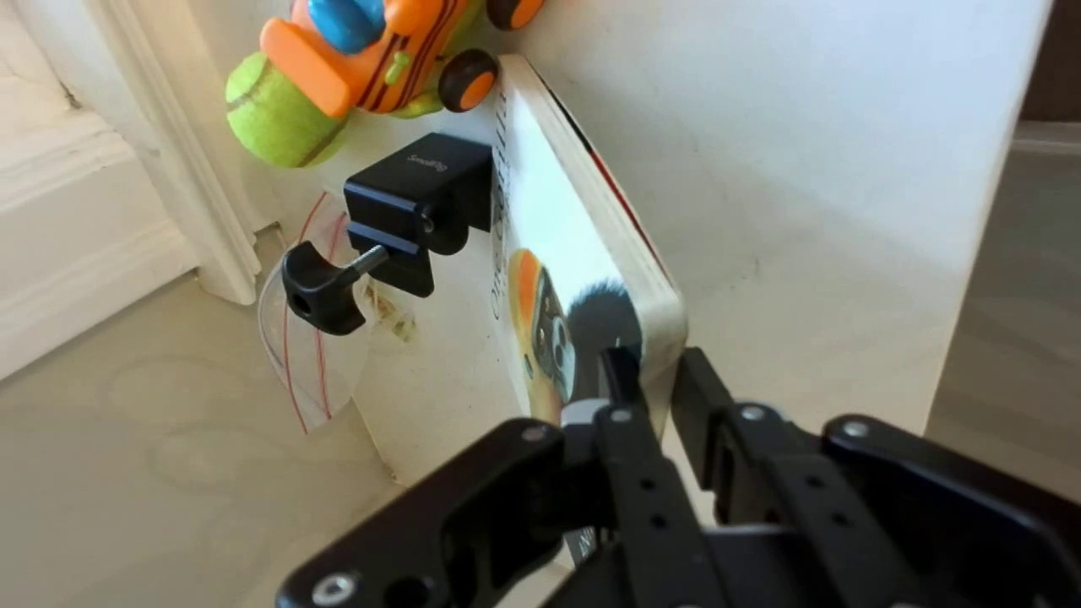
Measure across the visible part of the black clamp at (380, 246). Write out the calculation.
Physical span ≈ 12.4 cm
Edge pixels: (310, 323), (475, 143)
Span in pixels = sqrt((475 - 310)^2 + (323 - 143)^2) = 244 px
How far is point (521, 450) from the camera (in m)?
0.113
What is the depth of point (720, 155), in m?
0.259
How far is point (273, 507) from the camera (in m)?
0.579
